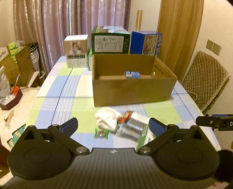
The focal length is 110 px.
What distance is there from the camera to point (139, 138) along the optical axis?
30.5 centimetres

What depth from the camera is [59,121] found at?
0.351m

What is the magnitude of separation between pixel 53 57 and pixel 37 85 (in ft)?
1.662

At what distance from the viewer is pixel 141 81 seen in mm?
365

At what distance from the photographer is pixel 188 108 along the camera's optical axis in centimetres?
43.9

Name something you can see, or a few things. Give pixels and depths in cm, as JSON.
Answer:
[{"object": "white box", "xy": [76, 51], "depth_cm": 55.9}, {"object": "blue packet", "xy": [132, 74], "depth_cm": 54.9}, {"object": "blue milk carton", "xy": [146, 43], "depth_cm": 57.8}, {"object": "open cardboard box", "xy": [130, 88], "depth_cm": 38.0}, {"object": "quilted chair", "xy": [203, 81], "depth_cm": 72.2}, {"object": "red-orange snack packet", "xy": [125, 116], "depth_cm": 37.0}]

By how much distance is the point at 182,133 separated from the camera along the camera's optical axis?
0.077 m

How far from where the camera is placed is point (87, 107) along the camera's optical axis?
1.356 feet

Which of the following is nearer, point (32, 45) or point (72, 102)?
point (72, 102)

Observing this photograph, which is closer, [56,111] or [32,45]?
[56,111]

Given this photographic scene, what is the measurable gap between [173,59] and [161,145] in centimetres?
105.7

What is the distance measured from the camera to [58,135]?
73 mm

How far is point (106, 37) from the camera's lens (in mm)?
501

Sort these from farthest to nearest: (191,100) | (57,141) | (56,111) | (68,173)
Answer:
1. (191,100)
2. (56,111)
3. (57,141)
4. (68,173)

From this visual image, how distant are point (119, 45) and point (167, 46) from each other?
53.2 centimetres

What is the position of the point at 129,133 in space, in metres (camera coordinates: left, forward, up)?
(-0.044, 0.317, -0.124)

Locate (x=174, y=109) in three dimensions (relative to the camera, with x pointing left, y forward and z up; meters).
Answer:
(-0.273, 0.435, -0.074)

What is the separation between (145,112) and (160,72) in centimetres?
22.8
